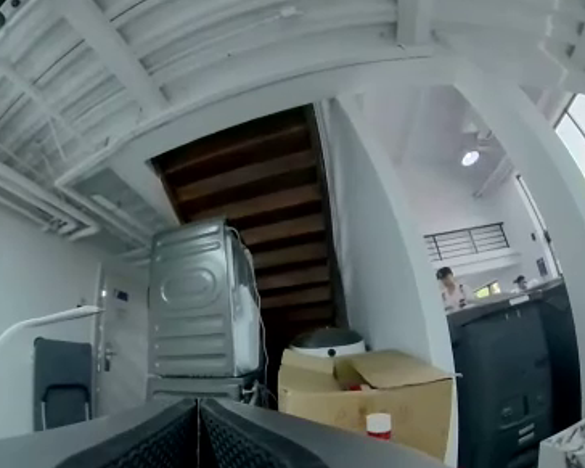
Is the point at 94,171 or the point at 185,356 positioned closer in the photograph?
the point at 185,356

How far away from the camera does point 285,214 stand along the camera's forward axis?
216.3 cm

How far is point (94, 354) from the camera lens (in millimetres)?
1728

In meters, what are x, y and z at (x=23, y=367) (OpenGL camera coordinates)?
(-2.003, -0.995, -0.912)

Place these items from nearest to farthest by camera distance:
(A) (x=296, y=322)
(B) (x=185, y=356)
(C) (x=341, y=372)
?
(B) (x=185, y=356) → (C) (x=341, y=372) → (A) (x=296, y=322)

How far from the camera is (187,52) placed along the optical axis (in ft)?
4.136

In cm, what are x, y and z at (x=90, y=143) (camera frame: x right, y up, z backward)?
(-133.6, 71.0, -129.3)

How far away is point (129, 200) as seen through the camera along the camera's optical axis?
2.127 metres

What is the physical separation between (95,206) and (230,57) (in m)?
1.600

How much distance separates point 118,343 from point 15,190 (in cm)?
202.9

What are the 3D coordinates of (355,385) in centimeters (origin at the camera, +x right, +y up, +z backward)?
(32.1, -65.0, -99.8)

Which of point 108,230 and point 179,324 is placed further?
point 108,230

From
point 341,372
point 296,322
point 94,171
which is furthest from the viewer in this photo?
point 296,322

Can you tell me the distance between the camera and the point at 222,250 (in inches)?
47.35

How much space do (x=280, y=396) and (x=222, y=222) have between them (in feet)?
2.921

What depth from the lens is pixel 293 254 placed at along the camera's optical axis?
232.0cm

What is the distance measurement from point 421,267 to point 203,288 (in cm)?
99.6

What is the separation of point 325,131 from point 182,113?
110.6cm

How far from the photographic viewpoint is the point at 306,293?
2.599 meters

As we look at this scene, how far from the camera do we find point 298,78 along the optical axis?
55.07 inches

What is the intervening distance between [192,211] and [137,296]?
1749 millimetres

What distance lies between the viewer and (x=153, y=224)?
7.919ft
